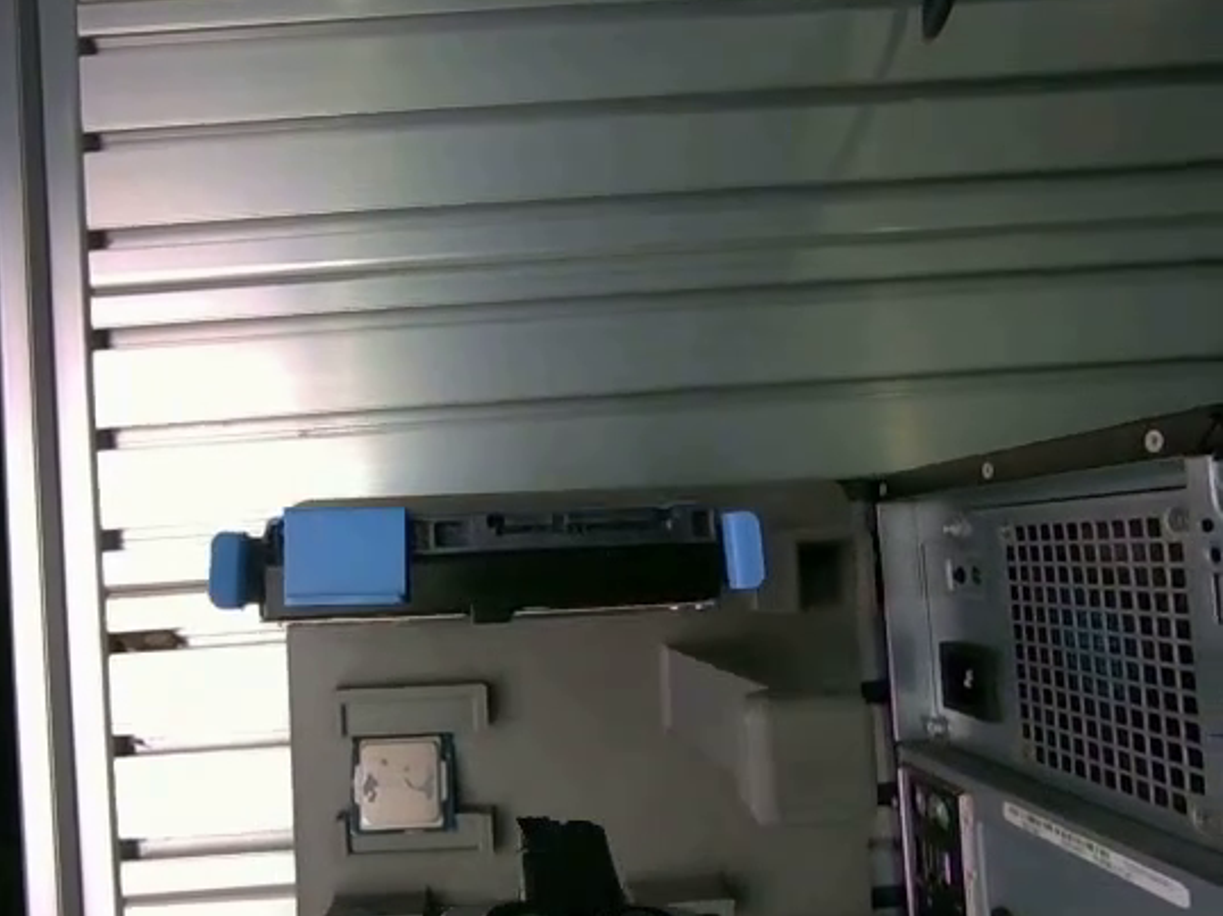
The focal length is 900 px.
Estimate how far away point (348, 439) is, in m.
0.353
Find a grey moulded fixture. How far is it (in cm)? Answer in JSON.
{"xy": [542, 701], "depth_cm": 34.1}
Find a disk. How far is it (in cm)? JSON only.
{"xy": [496, 558], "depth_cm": 19.6}
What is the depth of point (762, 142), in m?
0.361
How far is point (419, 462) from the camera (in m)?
0.353
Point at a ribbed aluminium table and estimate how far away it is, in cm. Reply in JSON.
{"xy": [564, 235], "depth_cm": 35.8}
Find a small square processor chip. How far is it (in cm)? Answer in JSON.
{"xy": [403, 780], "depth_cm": 33.1}
